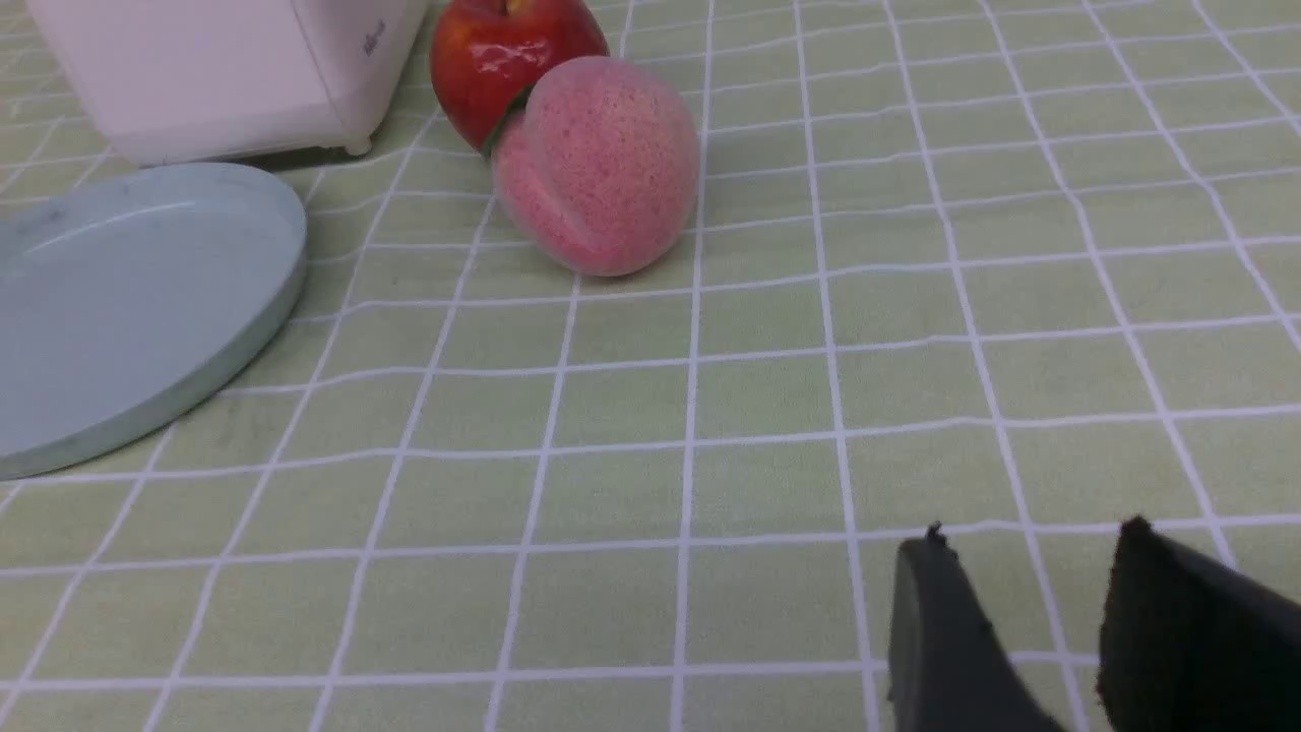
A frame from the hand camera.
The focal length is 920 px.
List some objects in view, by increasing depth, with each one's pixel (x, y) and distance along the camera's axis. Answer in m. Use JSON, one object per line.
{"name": "pink peach", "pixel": [599, 168], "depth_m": 0.323}
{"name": "red apple", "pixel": [484, 55], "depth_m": 0.390}
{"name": "light blue plate", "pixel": [127, 302], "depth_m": 0.396}
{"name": "white plastic container", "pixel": [165, 81], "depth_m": 0.412}

